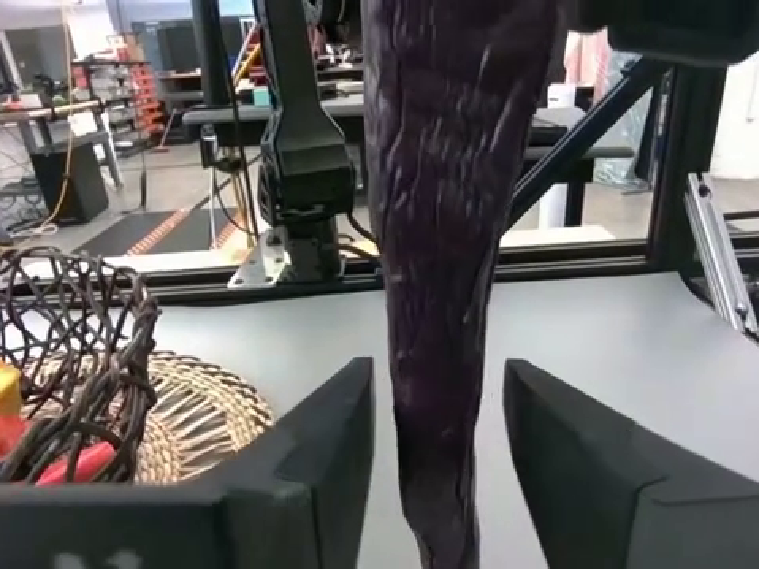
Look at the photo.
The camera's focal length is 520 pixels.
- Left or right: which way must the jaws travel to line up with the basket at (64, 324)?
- Left
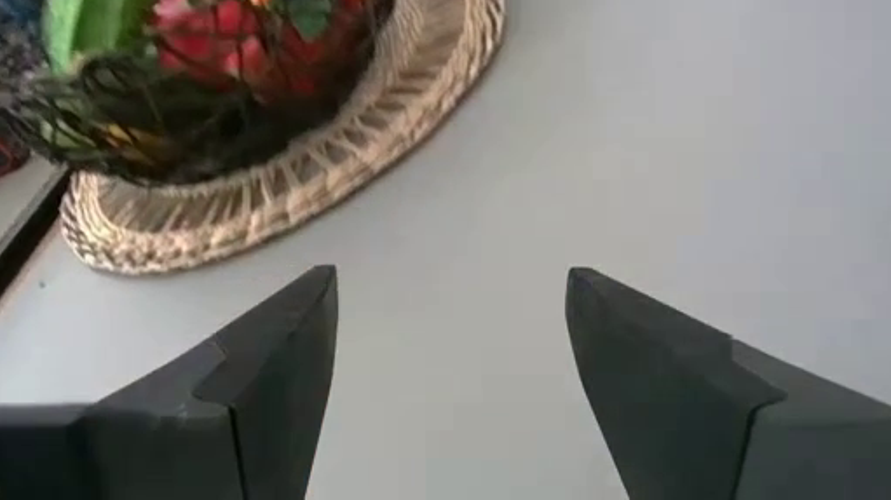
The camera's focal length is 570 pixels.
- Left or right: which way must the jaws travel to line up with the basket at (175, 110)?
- Left
